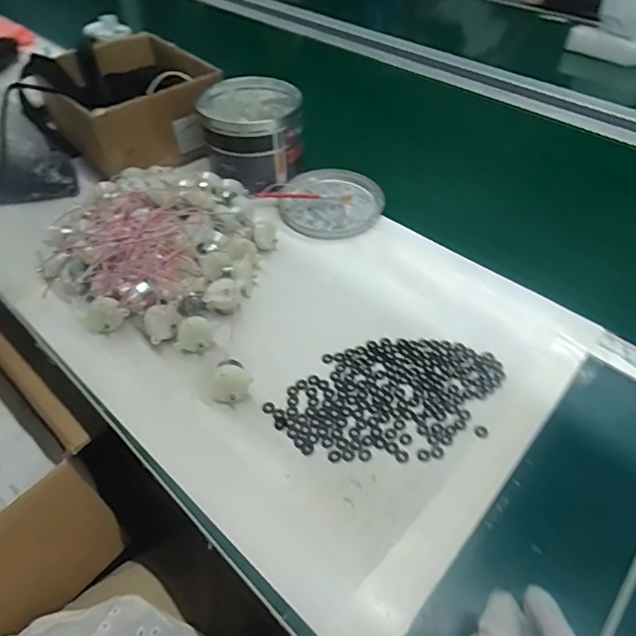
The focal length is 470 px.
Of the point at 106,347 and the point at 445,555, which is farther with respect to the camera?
the point at 106,347

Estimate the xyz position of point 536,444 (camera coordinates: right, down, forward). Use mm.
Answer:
(179, 103, 385)

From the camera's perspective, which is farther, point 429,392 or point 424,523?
point 429,392

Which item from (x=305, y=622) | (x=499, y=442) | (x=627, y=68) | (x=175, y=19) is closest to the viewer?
(x=305, y=622)

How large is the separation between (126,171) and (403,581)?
0.552 metres

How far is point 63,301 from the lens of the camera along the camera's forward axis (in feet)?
1.585

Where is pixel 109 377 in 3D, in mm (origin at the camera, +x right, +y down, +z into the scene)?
(-196, 56, 442)

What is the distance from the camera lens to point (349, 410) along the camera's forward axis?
406 millimetres

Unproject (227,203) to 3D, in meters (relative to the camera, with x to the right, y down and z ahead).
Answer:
(-0.107, -0.136, 0.558)

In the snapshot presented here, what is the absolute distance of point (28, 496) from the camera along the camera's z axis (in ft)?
1.370

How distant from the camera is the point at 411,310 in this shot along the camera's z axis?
486 millimetres

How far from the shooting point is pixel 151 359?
1.463ft

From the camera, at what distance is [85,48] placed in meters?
0.673

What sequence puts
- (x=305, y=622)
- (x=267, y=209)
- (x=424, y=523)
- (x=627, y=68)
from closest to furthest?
(x=305, y=622) < (x=424, y=523) < (x=267, y=209) < (x=627, y=68)

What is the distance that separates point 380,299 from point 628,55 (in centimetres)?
81.5

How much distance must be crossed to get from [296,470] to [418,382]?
0.136m

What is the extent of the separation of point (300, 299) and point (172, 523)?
0.956 ft

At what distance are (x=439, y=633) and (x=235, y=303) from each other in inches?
12.43

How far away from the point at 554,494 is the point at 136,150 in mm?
594

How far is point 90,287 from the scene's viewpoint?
464 mm

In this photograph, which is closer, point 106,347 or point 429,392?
point 429,392

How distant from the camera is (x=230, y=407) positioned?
0.408 meters

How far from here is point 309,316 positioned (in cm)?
49.1
